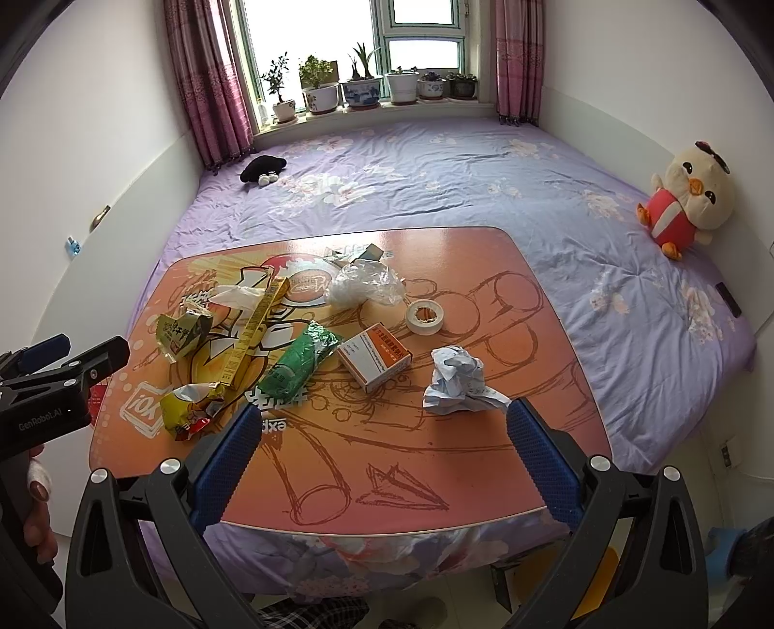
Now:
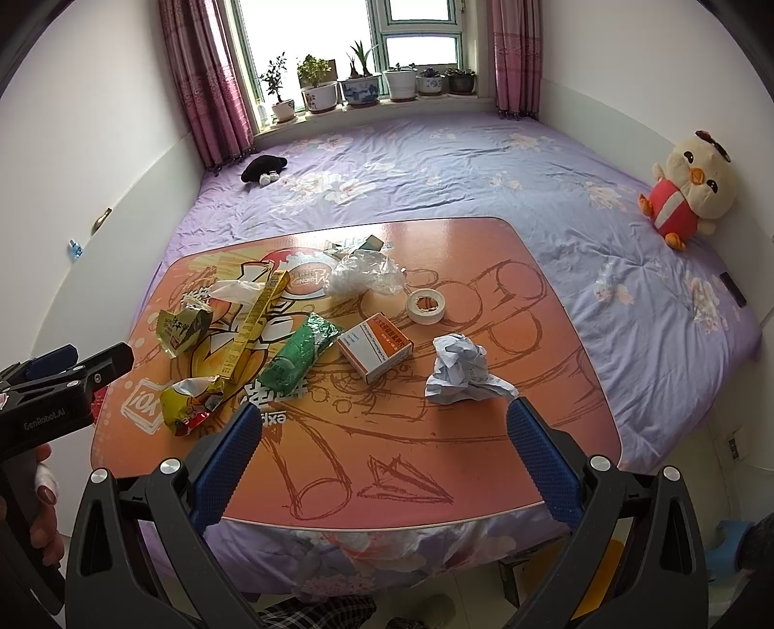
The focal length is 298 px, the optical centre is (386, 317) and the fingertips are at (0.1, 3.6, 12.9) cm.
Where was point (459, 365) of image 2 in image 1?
[457, 378]
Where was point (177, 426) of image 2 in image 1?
[178, 431]
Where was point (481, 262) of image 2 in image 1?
[479, 273]
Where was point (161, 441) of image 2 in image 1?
[161, 444]
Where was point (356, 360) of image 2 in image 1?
[356, 369]
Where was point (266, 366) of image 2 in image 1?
[267, 373]
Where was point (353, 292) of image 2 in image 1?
[353, 301]
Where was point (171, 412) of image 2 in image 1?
[172, 417]
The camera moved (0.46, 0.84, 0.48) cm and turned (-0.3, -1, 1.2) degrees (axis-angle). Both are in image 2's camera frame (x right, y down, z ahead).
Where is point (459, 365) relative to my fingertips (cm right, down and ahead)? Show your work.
Same point in image 1: (457, 378)
Lens distortion: too large to triangulate
Estimated depth ≈ 20.3 cm
Right of the camera = (x - centre x) · depth / focal length = (459 - 386) · 20.3 / 298 = 5.0 cm
Down from the camera = (y - centre y) · depth / focal length = (365 - 317) · 20.3 / 298 = 3.3 cm
From the fingertips = (right, down, depth) - fingertips = (5.0, 3.3, 20.3) - (0.1, 3.6, 12.9) = (4.9, -0.3, 7.4) cm
Between the fingers? no
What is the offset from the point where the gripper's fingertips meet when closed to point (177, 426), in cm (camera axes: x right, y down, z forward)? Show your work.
Same point in image 1: (178, 431)
Lens distortion: large, but it mostly cancels out here
Corrected for the turn = (178, 431) rotated by (0.3, 1, -1.2) degrees = (188, 432)
Shift in x = 188 - 177 = 11 px
Pixels from centre = 188 - 386 = -198 px
Depth = (focal length · move right - pixels from centre · move ahead) / shift = (298 · 0.46 - (-198) · 0.48) / 11 = (137.08 - (-95.04)) / 11 = 232.12 / 11 = 21.1 cm
Right of the camera ≈ -19.2 cm
Down from the camera ≈ 10.0 cm
From the fingertips = (right, down, depth) - fingertips = (-19.2, 10.0, 21.1) - (0.1, 3.6, 12.9) = (-19.3, 6.4, 8.2) cm
Between the fingers? no
